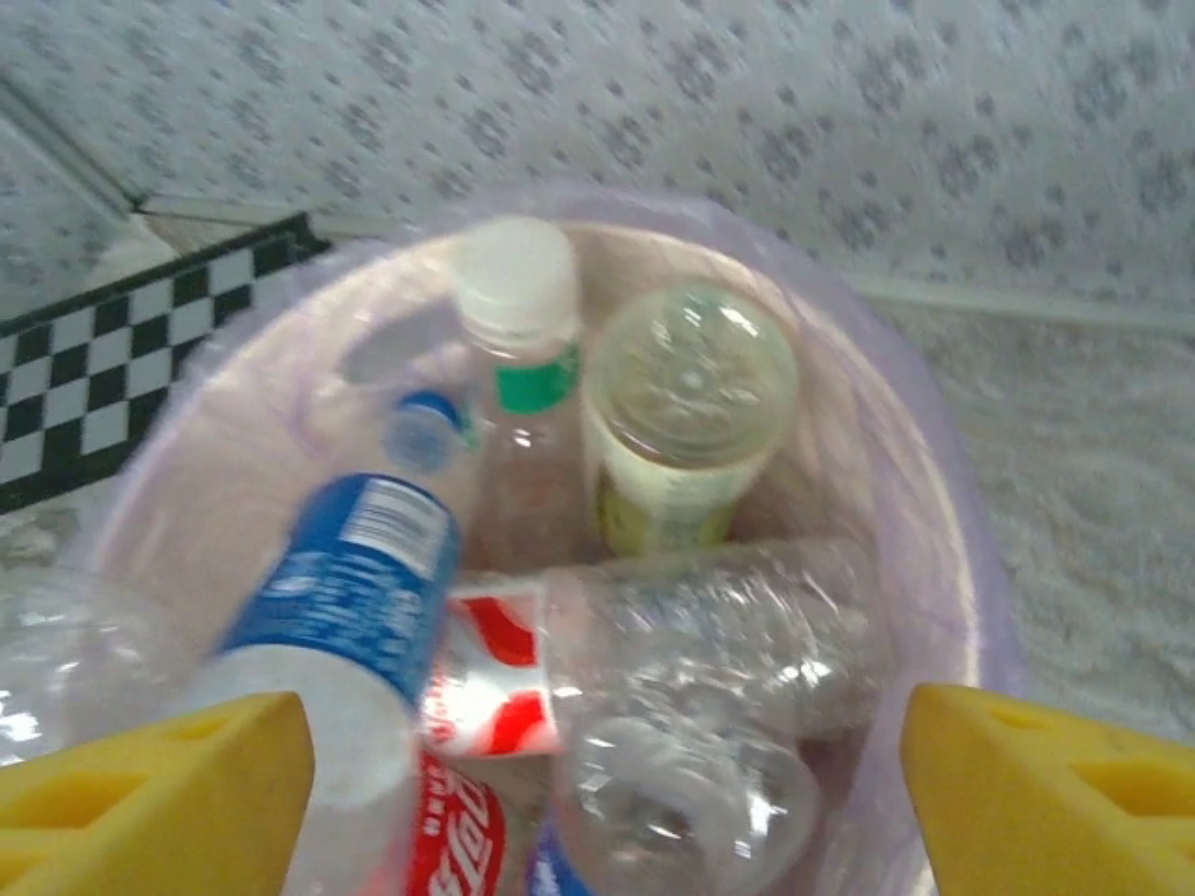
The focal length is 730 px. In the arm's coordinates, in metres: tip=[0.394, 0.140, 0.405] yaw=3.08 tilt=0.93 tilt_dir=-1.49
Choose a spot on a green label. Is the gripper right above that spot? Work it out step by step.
Green label: pixel (529, 391)
Spot straight below the gripper: (731, 796)
Offset right in the image ~ -0.045 m
Offset up in the image ~ 0.120 m
Image right, in the arm's axes = (cos(yaw), sin(yaw)) = (cos(3.08), sin(3.08)) = (-0.998, 0.062)
Image up, in the arm's axes = (-sin(yaw), cos(yaw)) = (-0.062, -0.998)
Move = offset right * image right + offset up * image up = -0.045 * (-0.998, 0.062) + 0.120 * (-0.062, -0.998) = (0.037, -0.123) m
Target = tip + move = (0.394, 0.140) + (0.037, -0.123) = (0.431, 0.017) m
Distance to move = sqrt(0.037**2 + (-0.123)**2) = 0.128 m
Lined up (within 0.02 m)? 0.128 >= 0.02, so no
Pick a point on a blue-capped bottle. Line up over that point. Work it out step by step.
Blue-capped bottle: pixel (338, 626)
Spot straight below the gripper: (731, 796)
Offset right in the image ~ -0.073 m
Offset up in the image ~ 0.030 m
Image right, in the arm's axes = (cos(yaw), sin(yaw)) = (cos(3.08), sin(3.08)) = (-0.998, 0.062)
Image up, in the arm's axes = (-sin(yaw), cos(yaw)) = (-0.062, -0.998)
Move = offset right * image right + offset up * image up = -0.073 * (-0.998, 0.062) + 0.030 * (-0.062, -0.998) = (0.071, -0.034) m
Target = tip + move = (0.394, 0.140) + (0.071, -0.034) = (0.465, 0.106) m
Distance to move = sqrt(0.071**2 + (-0.034)**2) = 0.079 m
Lined up already (within 0.02 m)? 0.079 >= 0.02, so no
